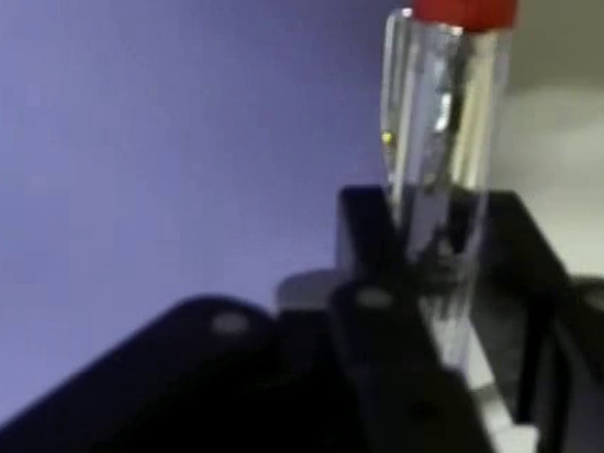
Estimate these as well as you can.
The spot at pixel (x=35, y=164) is at a depth of 0.22 m.
Along the camera's viewing axis, the screwdriver at (x=449, y=105) is 0.15 m out.
Measured from the camera, the closer of the spot at pixel (x=35, y=286) and the spot at pixel (x=122, y=412) is the spot at pixel (x=122, y=412).
Judging by eye, the spot at pixel (x=295, y=173) is 0.22 m from the camera.
Looking at the spot at pixel (x=383, y=287) and the spot at pixel (x=506, y=236), the one further back is the spot at pixel (x=506, y=236).
Measured from the camera, the spot at pixel (x=356, y=273) is 0.14 m away.
